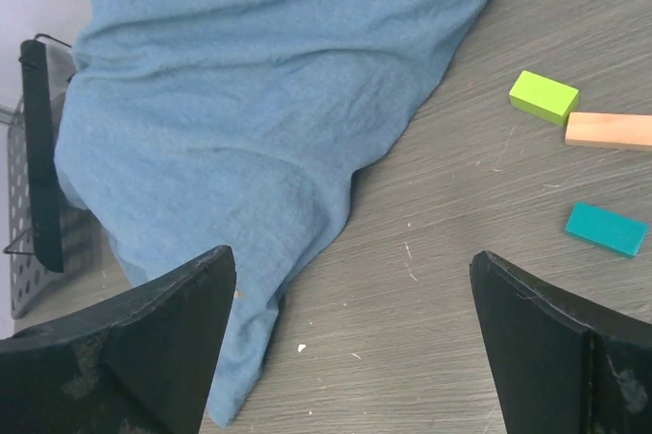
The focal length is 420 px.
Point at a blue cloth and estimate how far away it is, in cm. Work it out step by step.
Pixel: (247, 99)
Opposite edges: (83, 29), (349, 192)
Apparent size = √((349 - 83)² + (192 - 29)²) = 312 px
Actual size ≈ 31.6 cm
Depth = focal length × actual size / apparent size = 420 × 31.6 / 312 = 42.5 cm
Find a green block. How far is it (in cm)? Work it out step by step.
Pixel: (544, 97)
Opposite edges: (514, 84), (573, 109)
Apparent size = √((573 - 514)² + (109 - 84)²) = 64 px
Actual size ≈ 5.3 cm
Depth = focal length × actual size / apparent size = 420 × 5.3 / 64 = 34.8 cm
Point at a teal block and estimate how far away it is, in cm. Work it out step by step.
Pixel: (608, 229)
Opposite edges: (600, 244), (612, 212)
Apparent size = √((612 - 600)² + (244 - 212)²) = 34 px
Actual size ≈ 2.6 cm
Depth = focal length × actual size / apparent size = 420 × 2.6 / 34 = 32.1 cm
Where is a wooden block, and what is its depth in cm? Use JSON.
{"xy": [623, 132], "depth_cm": 32.1}
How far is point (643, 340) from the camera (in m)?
0.07
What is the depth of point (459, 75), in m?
0.41
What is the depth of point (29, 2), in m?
0.62
